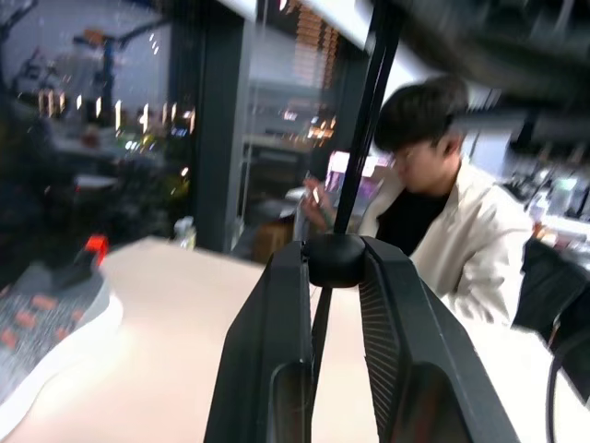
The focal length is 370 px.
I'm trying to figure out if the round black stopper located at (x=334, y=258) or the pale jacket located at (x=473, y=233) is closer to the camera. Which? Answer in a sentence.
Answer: Comparing how far the round black stopper located at (x=334, y=258) and the pale jacket located at (x=473, y=233) are from the camera, the nearer is the round black stopper.
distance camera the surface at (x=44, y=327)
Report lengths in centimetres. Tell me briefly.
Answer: The depth of the surface at (x=44, y=327) is 34.5 cm.
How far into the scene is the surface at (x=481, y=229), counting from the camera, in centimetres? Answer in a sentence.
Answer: The z-distance from the camera to the surface at (x=481, y=229) is 75.0 cm.
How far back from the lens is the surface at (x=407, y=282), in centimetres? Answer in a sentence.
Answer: Seen from the camera, the surface at (x=407, y=282) lies at a depth of 7.5 cm.
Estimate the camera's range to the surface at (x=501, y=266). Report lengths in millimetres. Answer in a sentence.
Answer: Measured from the camera, the surface at (x=501, y=266) is 717 mm away.
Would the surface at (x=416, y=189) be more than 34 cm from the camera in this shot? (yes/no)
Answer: yes
